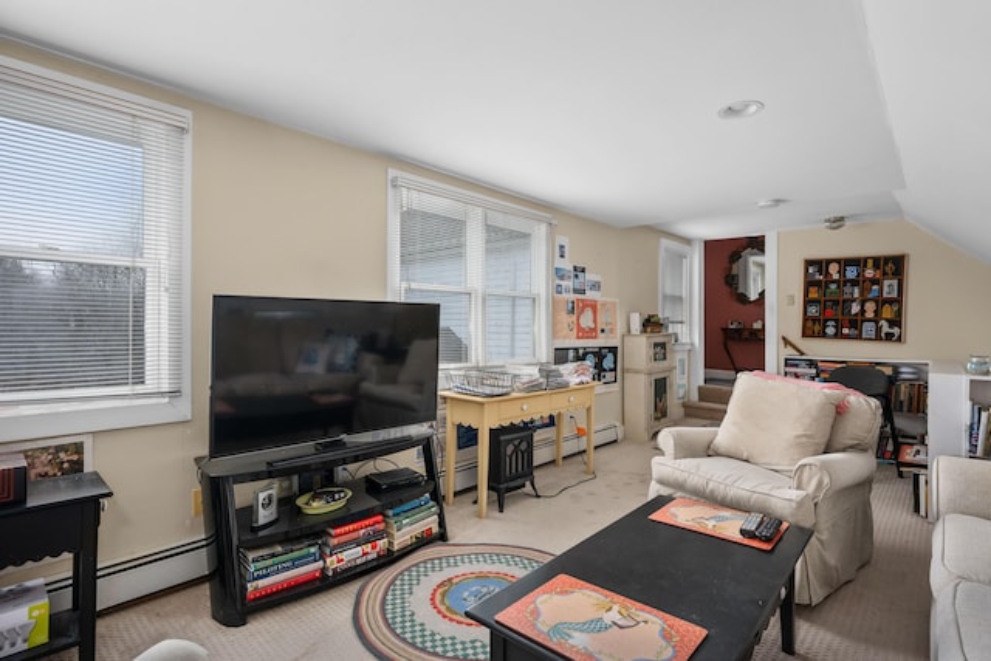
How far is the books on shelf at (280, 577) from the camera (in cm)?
214.4
